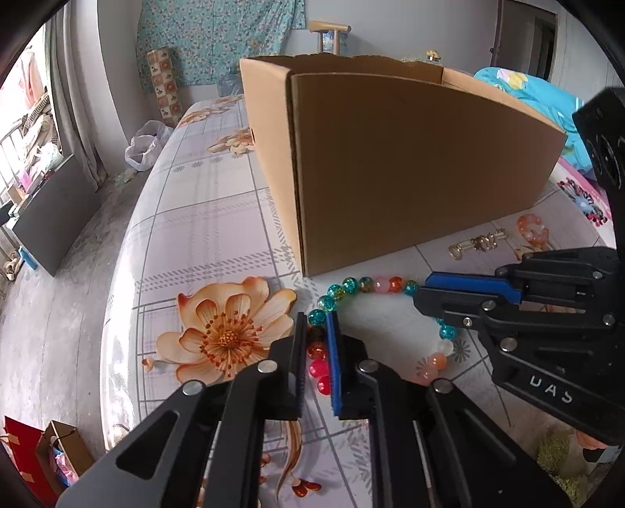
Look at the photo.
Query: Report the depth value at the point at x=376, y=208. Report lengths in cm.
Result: 12.1 cm or so.
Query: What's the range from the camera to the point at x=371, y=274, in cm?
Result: 15.4 cm.
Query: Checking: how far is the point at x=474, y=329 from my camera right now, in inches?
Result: Around 3.6 in.
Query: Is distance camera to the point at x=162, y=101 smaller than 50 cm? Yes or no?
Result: no
